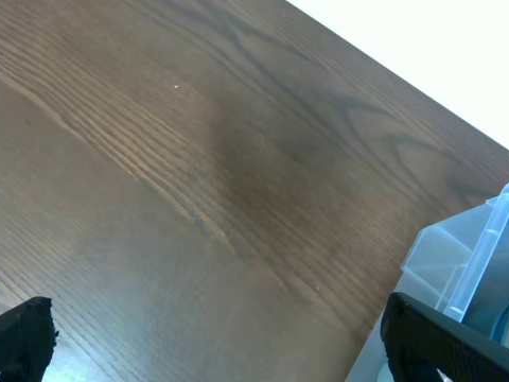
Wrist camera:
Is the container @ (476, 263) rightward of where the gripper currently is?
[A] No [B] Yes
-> B
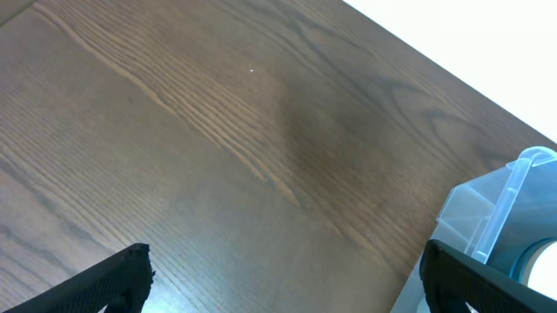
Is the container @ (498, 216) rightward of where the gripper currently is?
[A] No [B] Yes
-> B
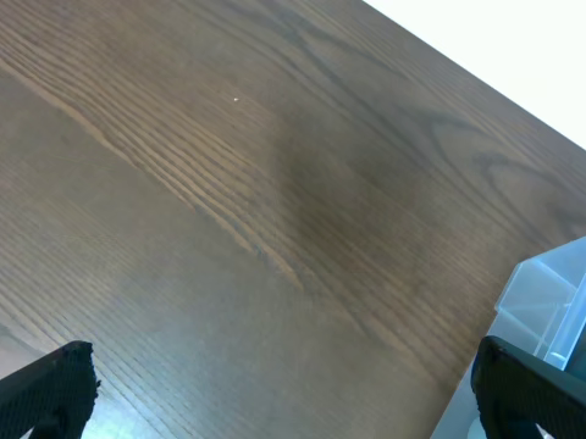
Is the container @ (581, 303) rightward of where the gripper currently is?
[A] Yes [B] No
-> A
